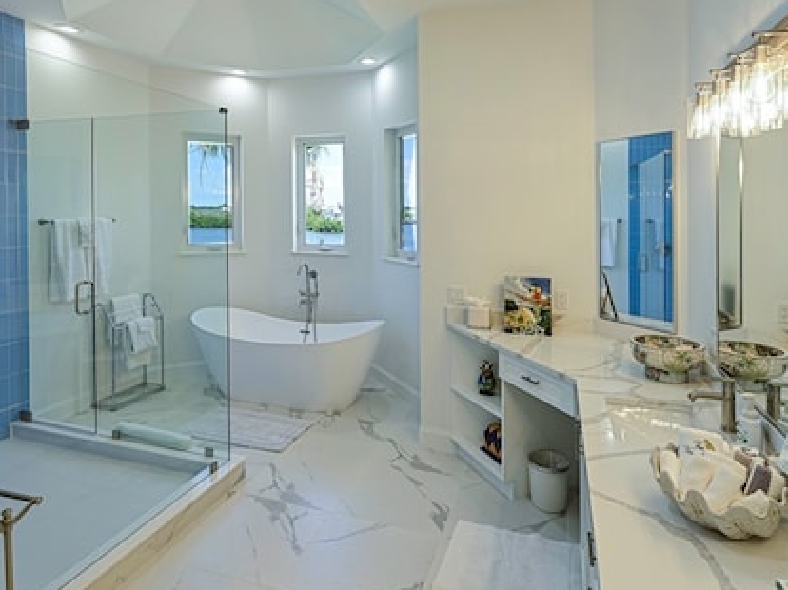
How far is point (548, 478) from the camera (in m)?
2.979
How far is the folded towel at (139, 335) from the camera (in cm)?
436.7
